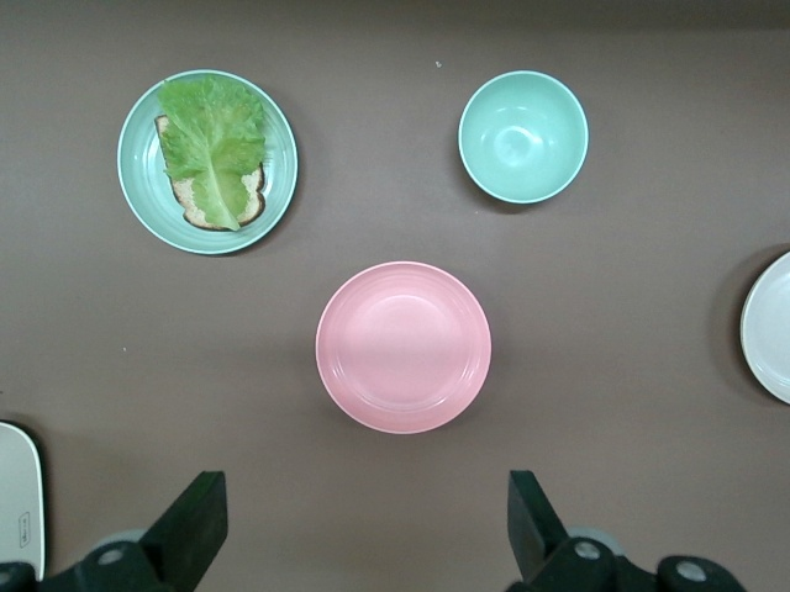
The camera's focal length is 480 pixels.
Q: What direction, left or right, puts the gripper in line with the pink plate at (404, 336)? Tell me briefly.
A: Aligning the TCP with the pink plate at (404, 336) requires a shift to the right.
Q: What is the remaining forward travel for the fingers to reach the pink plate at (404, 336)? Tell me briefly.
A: The axial distance from the jaws to the pink plate at (404, 336) is 0.401 m.
